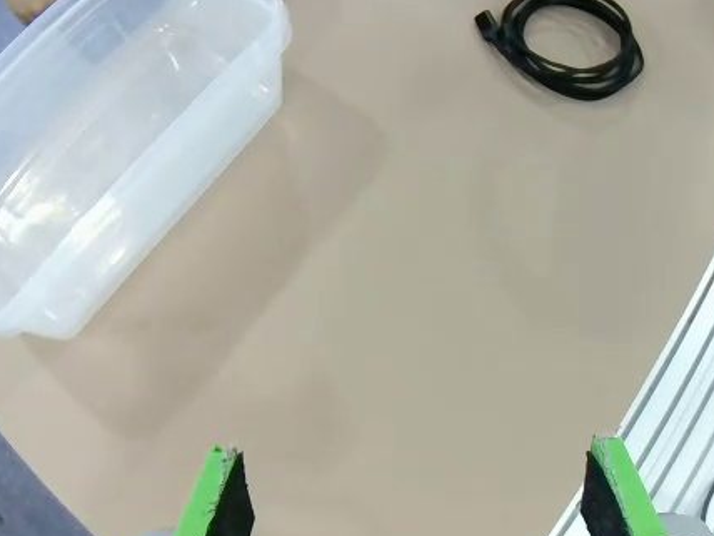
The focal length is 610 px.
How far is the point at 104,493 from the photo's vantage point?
42.4cm

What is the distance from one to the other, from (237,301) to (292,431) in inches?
4.38

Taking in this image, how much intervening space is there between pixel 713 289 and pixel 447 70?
38.4cm

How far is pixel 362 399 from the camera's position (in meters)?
0.440

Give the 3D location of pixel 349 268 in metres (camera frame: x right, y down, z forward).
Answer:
(-0.006, 0.000, 0.477)

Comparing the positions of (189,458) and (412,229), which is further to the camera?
(412,229)

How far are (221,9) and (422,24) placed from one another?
197 mm

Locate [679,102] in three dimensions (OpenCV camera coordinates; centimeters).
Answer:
(31.2, -16.7, 52.1)

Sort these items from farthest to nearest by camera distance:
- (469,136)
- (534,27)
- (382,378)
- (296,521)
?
1. (534,27)
2. (469,136)
3. (382,378)
4. (296,521)

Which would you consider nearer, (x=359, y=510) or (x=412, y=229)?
(x=359, y=510)

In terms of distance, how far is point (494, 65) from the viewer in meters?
0.541

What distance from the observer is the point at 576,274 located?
0.465m

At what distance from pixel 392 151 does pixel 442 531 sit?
0.310 meters

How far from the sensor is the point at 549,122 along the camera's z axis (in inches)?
20.30

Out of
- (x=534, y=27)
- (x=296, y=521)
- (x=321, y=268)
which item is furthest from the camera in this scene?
(x=534, y=27)

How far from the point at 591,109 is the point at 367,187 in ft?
0.730

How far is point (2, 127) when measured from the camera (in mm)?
477

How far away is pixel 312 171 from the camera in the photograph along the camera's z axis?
51.0 centimetres

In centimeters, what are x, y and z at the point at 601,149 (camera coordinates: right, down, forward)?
(21.6, -10.9, 50.5)

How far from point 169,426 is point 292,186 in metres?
0.219

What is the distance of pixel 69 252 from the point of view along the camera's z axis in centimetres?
37.1

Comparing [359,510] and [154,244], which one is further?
[154,244]

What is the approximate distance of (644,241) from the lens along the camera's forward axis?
47.2 cm
